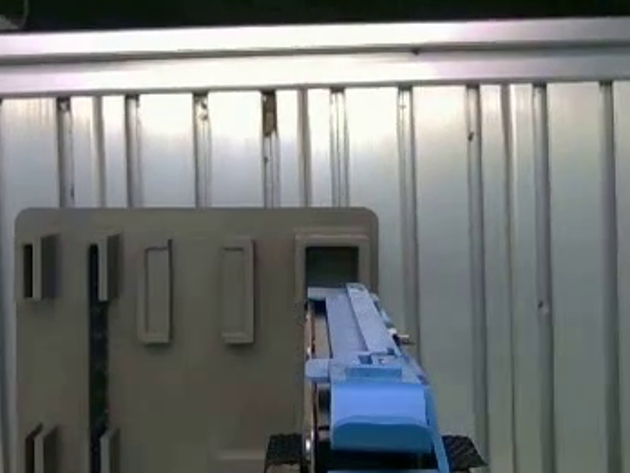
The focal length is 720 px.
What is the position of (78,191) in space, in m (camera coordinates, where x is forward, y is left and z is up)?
(0.417, 0.137, 0.027)

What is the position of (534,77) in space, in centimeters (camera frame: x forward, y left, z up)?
(41.7, -13.0, 9.4)

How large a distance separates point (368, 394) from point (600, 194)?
0.34 metres

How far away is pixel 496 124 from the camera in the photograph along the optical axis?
1.379 ft

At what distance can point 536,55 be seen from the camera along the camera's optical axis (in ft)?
1.37

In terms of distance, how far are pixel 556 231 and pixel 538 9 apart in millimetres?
927

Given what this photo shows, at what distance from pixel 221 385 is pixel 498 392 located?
163 millimetres

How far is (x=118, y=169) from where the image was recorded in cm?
41.6

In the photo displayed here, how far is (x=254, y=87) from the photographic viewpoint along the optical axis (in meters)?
0.42

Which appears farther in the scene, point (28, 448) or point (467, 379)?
point (467, 379)

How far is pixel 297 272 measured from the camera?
389mm

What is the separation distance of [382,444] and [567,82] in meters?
0.35

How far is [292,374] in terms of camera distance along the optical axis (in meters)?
0.42

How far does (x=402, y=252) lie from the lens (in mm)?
425

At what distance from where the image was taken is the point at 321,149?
16.49 inches

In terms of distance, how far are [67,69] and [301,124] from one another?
14.0 centimetres

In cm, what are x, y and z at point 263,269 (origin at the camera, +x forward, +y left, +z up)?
(41.2, 2.9, -1.8)

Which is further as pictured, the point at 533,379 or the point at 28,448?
the point at 533,379

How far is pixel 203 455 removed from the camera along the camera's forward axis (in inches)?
16.61

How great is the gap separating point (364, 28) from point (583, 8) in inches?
38.19
